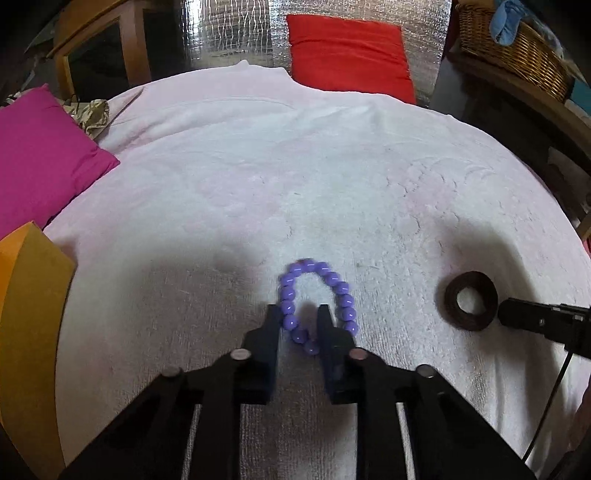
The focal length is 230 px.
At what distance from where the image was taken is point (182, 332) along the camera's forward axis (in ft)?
0.368

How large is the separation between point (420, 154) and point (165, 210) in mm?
286

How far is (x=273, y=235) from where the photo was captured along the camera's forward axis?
0.514 ft

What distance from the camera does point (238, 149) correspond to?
0.766 ft

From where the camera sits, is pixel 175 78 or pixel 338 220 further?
pixel 175 78

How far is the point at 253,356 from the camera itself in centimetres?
7.9

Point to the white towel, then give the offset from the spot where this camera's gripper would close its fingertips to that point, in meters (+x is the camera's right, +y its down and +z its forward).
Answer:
(258,184), offset (-0.031, -0.094, 0.058)

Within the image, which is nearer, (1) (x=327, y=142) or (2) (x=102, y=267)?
(2) (x=102, y=267)

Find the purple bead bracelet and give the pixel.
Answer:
[316,302]

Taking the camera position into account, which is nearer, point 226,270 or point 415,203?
point 226,270

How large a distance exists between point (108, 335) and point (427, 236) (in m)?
0.243

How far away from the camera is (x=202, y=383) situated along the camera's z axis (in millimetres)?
66

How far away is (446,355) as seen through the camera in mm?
103

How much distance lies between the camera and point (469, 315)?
0.114 m

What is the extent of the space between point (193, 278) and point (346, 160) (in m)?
0.178

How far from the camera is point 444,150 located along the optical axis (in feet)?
0.829

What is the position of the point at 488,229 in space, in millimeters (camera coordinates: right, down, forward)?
(187, -23, 160)

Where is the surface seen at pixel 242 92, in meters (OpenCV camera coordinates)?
(-0.098, -0.298, 0.333)

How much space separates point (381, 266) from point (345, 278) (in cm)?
2.8
